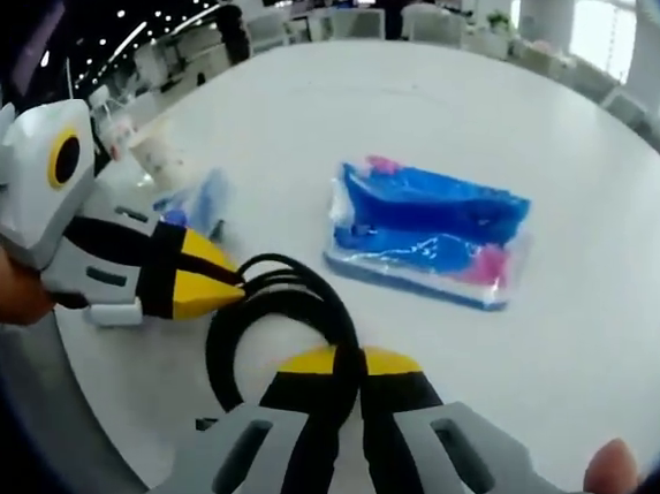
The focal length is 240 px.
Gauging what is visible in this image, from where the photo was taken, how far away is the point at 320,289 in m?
0.14

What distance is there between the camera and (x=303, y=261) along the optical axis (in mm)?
170

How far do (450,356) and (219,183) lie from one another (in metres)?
0.24

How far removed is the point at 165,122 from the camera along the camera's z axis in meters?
0.21

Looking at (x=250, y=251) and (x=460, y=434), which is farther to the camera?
(x=250, y=251)

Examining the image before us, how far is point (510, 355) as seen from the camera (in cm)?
10.8

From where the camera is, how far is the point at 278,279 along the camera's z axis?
0.515ft

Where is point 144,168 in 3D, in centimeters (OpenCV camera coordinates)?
(-23.3, -9.4, 22.9)

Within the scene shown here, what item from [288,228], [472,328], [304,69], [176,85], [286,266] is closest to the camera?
[472,328]

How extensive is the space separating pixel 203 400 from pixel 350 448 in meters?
0.10

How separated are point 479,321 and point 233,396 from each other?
15.7 cm

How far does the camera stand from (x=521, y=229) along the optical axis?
15.4 centimetres

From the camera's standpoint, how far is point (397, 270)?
15.2 cm

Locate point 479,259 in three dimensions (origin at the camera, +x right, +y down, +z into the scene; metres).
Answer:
(0.097, 0.009, 0.139)

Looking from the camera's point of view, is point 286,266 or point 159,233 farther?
point 286,266

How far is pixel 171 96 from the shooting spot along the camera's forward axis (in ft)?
11.55

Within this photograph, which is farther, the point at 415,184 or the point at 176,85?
the point at 176,85

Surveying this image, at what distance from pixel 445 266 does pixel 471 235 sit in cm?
3.0

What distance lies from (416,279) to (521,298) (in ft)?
0.26

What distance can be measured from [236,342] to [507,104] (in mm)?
501

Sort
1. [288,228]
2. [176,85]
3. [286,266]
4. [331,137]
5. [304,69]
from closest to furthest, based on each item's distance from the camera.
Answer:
[286,266], [288,228], [331,137], [304,69], [176,85]

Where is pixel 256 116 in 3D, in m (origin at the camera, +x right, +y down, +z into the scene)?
(-0.118, -0.200, 0.330)

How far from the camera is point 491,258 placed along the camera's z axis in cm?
13.7
